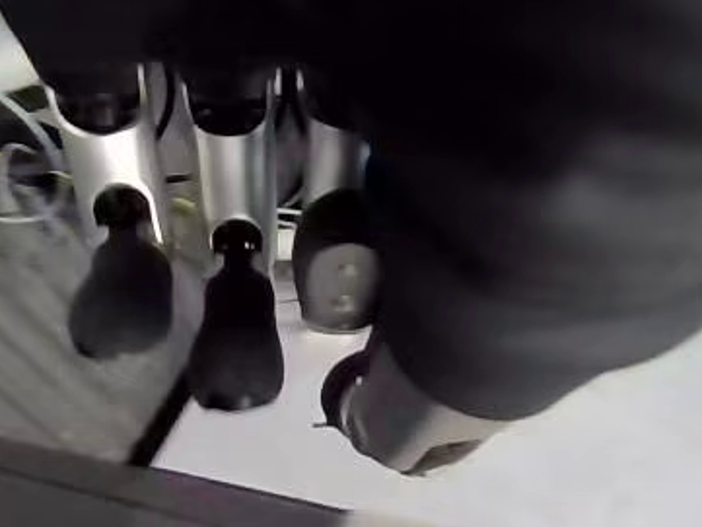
In this picture, how far from the camera is the point at <415, 354>?
(A) 3.7 inches
(B) 2.6 inches
(A)
Which is further off, the point at <232, 137> or the point at <166, 374>?
(A) the point at <166, 374>
(B) the point at <232, 137>
(A)
Which is nearer to us in this shot, the point at <109, 317> or the point at <516, 300>?
(A) the point at <516, 300>
(B) the point at <109, 317>
(A)
So how far away from us is the point at <374, 164> in this picture?
(A) 3.1 inches
(B) 2.2 inches
(A)
Can you measure the point at <374, 164> to the point at <109, 317>?
(A) 2.5 inches
(B) 5.3 inches
(A)
Depth to the point at <411, 333>, please.
(A) 7.3 inches
(B) 14.9 inches
(C) 30.2 inches
(D) 3.6 inches
(D)
Give an estimate of the distance between the point at <415, 354> and the point at <411, 333>.
0.2 inches
